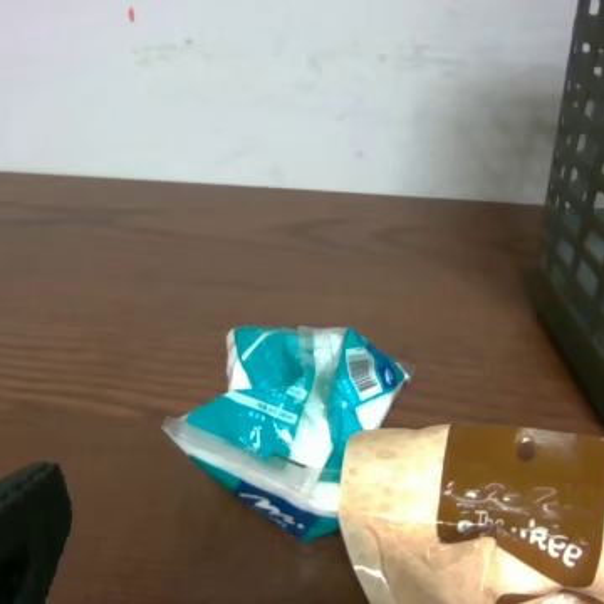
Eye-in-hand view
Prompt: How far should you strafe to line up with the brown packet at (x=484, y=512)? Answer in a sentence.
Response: The side offset from the fingertips to the brown packet at (x=484, y=512) works out to 67mm to the right.

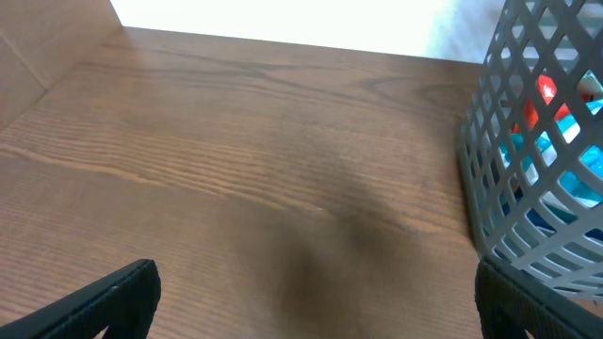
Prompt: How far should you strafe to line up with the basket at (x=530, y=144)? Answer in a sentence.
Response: The side offset from the fingertips to the basket at (x=530, y=144) works out to 165mm to the right.

